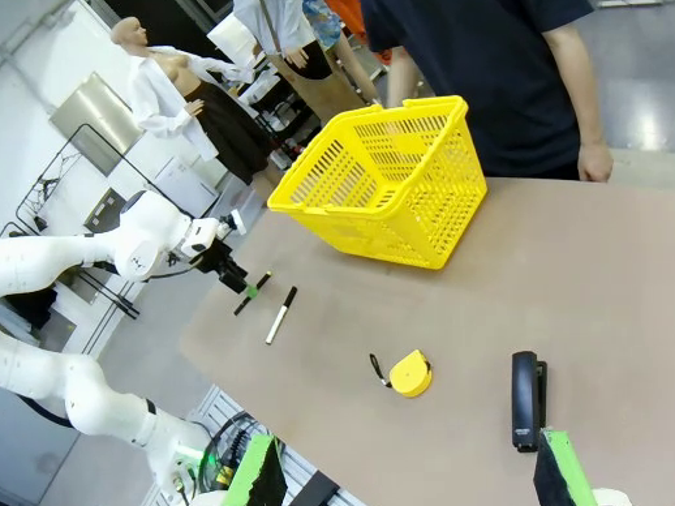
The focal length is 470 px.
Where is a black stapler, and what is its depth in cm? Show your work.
Position in the image: (528, 369)
Edges: (529, 352), (529, 451)
Apparent size = 451 - 352 = 99 px
Physical size: about 11.8 cm
Distance from the camera = focal length * physical size / apparent size = 470 * 11.8 / 99 = 56.0 cm
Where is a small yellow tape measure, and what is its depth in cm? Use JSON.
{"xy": [409, 378], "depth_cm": 66.7}
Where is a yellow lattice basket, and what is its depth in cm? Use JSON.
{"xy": [424, 180], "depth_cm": 68.8}
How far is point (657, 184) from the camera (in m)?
1.768
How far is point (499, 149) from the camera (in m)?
1.008
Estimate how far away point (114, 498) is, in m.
2.592
